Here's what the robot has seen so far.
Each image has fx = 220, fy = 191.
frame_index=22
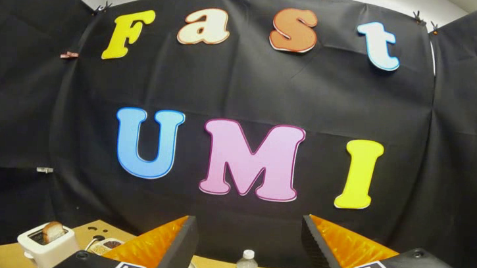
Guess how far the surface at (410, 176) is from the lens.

About 642 mm

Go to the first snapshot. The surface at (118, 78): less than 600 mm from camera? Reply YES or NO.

NO

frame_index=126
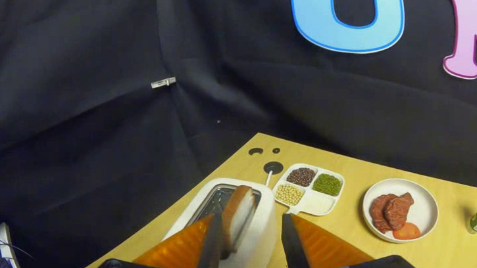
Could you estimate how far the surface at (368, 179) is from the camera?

About 482 mm

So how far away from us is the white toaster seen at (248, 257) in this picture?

About 216 mm

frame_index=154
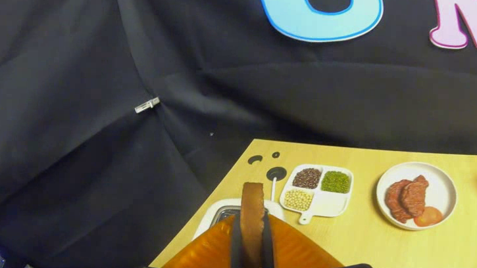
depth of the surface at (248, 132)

About 787 mm

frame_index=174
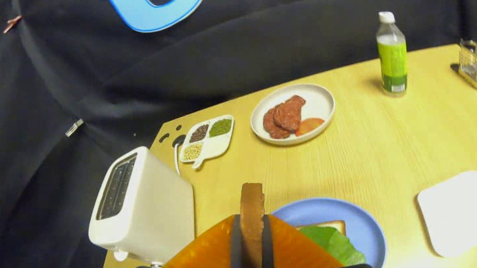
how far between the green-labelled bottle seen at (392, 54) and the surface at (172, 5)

About 575 mm

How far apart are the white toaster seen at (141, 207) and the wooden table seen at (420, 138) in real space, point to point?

About 488 mm

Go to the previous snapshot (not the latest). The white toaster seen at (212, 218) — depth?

About 293 mm

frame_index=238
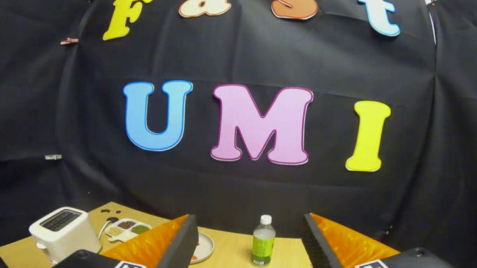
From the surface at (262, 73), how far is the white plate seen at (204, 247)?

About 724 mm

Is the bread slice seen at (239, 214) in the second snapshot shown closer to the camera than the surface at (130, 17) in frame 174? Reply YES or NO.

YES

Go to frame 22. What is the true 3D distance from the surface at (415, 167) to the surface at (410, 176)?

About 45 mm

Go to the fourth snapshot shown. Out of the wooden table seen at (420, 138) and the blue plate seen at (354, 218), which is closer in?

The blue plate

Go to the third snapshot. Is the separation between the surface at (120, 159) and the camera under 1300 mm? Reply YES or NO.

YES

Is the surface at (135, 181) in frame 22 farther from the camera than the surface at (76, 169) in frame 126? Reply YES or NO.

YES

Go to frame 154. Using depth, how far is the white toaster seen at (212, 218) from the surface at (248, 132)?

About 521 mm

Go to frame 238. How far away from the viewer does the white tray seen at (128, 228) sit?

About 666 mm

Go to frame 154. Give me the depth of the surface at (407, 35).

About 320 mm

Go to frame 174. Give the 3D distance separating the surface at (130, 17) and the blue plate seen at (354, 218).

About 790 mm

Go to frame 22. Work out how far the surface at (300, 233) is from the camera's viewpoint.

About 693 mm

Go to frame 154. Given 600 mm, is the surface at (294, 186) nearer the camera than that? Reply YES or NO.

YES

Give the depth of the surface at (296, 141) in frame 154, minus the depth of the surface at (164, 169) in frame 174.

335 mm

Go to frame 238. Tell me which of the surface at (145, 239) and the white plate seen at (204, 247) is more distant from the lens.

The white plate seen at (204, 247)

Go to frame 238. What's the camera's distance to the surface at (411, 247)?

About 626 mm

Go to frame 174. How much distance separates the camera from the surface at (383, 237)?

About 204 mm

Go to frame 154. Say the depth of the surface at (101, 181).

About 593 mm

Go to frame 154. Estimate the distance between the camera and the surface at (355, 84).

About 474 mm

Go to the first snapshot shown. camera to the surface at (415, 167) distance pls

About 640 mm

